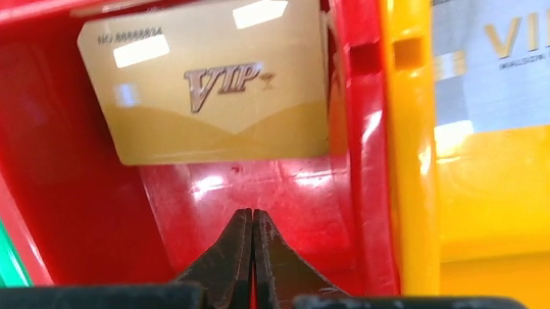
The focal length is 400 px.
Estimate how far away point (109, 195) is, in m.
0.166
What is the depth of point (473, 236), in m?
0.192
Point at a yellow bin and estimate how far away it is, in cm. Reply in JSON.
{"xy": [484, 208], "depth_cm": 18.5}
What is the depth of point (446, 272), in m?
0.196
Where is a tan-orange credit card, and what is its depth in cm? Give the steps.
Location: (215, 81)
Edge pixels: (96, 94), (324, 70)
Apparent span = √((324 - 96)² + (94 - 70)²) = 229 px
Actual span ≈ 8.7 cm
Distance from the camera = focal length · actual span / apparent span = 400 · 8.7 / 229 = 15.2 cm
